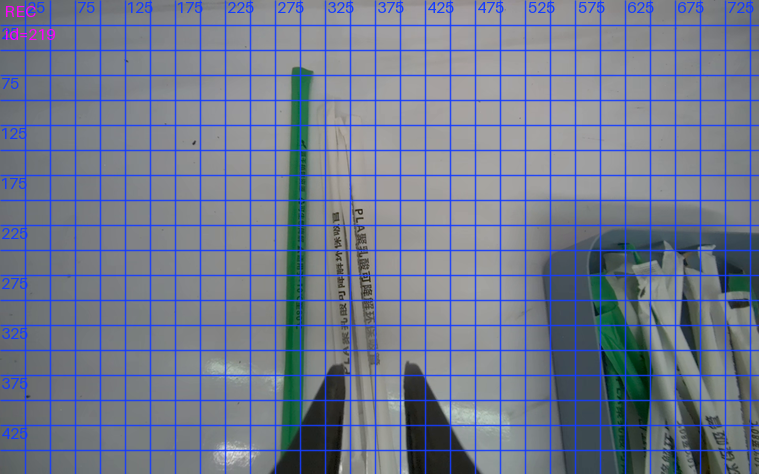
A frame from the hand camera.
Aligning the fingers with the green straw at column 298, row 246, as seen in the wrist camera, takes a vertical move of 0.2 in up.
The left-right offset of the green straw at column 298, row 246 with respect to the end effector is 1.9 in to the left.
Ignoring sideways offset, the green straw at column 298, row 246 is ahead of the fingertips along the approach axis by 3.3 in.
